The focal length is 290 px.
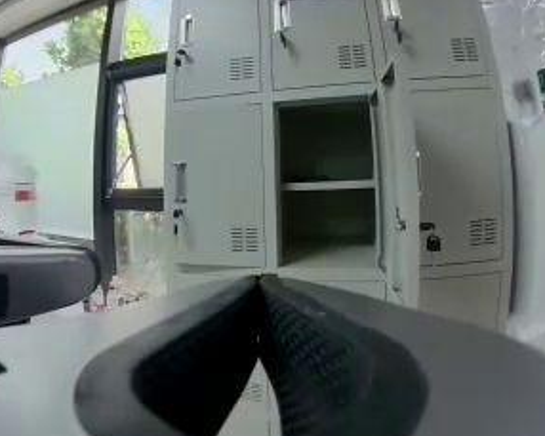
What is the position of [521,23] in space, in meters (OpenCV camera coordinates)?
(0.674, -0.457, 0.504)

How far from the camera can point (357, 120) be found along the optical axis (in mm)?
982

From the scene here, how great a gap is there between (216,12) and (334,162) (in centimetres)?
65.3

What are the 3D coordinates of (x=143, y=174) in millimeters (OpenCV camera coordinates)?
(-805, -247, 1701)

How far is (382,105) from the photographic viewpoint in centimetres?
56.7

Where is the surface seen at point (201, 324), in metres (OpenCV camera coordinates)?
(-0.019, 0.030, 0.081)

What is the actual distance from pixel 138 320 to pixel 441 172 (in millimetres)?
701

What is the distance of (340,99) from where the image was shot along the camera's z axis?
657 mm

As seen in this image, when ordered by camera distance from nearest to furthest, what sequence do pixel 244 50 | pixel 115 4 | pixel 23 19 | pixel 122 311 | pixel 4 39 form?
pixel 122 311 → pixel 244 50 → pixel 115 4 → pixel 23 19 → pixel 4 39

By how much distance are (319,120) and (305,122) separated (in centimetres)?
5.1

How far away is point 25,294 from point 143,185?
1765mm

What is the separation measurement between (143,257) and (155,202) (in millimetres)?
429

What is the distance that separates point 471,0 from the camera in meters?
0.521

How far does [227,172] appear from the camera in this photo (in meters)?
0.718

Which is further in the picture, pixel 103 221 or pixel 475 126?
pixel 103 221

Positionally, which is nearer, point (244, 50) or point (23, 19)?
point (244, 50)

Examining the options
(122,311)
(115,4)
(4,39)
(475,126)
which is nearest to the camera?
(122,311)

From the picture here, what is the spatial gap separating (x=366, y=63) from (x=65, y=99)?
213.3cm

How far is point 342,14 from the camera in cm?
60.1

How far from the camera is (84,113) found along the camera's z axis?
66.44 inches

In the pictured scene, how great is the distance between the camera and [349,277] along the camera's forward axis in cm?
69.5

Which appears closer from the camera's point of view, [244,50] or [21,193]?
[244,50]

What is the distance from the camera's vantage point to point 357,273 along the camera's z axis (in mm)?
691
